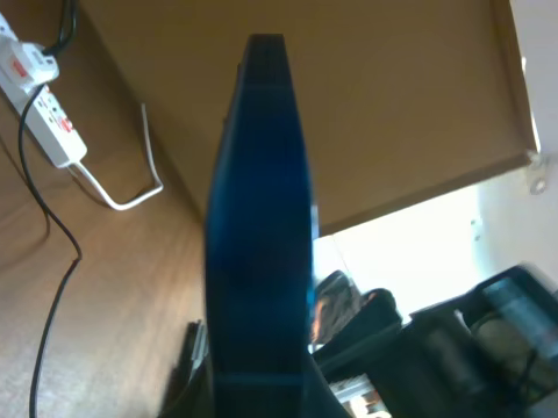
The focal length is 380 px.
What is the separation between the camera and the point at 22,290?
0.36 m

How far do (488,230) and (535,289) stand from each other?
2815mm

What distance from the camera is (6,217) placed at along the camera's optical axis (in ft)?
1.25

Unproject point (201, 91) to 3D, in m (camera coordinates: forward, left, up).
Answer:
(0.846, 0.175, 0.266)

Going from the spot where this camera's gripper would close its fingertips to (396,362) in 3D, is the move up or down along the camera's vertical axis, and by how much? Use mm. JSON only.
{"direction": "down", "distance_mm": 55}

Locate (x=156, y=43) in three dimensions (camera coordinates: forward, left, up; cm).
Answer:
(81.2, 26.8, 36.2)

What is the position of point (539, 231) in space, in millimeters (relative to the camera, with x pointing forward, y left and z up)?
(2629, -1794, -156)

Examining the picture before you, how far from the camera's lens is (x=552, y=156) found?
98.32 inches

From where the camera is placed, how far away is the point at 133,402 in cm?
45.2

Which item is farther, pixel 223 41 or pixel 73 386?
pixel 223 41

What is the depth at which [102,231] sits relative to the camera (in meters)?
0.53

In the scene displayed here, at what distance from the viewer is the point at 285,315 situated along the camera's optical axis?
5.4 centimetres

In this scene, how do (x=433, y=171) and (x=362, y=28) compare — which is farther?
(x=433, y=171)

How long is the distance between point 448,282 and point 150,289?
261.1 cm

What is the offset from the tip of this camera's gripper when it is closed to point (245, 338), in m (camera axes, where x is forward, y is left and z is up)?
(-0.040, 0.001, 0.015)

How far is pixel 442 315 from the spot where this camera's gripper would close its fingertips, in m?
0.15

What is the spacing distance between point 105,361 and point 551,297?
0.45 metres

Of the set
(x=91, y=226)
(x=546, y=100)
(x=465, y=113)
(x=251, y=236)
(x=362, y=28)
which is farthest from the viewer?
(x=546, y=100)

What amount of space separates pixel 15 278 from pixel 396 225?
8.202ft

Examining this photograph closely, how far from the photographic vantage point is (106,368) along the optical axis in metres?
0.43

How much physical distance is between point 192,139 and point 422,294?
94.58 inches

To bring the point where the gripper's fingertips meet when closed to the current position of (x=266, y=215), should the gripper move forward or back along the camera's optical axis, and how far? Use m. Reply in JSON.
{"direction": "back", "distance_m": 0.043}

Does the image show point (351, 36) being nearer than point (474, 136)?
Yes

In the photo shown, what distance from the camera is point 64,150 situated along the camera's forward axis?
1.570 feet

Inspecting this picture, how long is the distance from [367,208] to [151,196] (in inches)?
20.15

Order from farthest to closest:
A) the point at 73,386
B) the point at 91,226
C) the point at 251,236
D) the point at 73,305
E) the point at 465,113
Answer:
1. the point at 465,113
2. the point at 91,226
3. the point at 73,305
4. the point at 73,386
5. the point at 251,236

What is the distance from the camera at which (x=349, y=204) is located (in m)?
0.93
